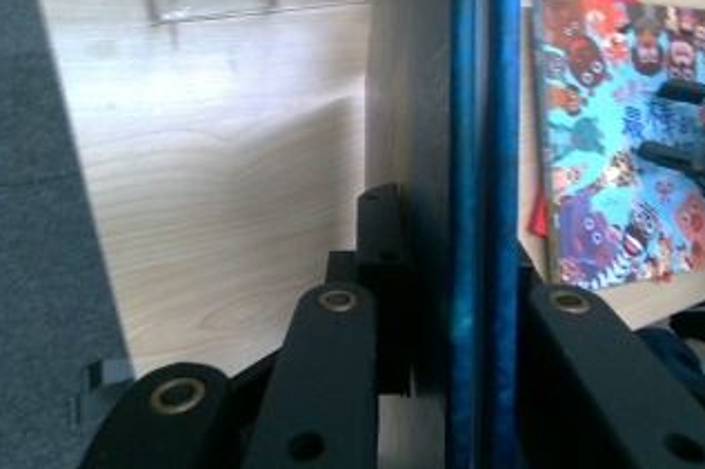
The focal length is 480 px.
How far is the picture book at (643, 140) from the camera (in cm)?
44.5
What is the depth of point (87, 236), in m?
0.878
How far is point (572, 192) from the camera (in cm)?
41.6
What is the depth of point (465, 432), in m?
0.066
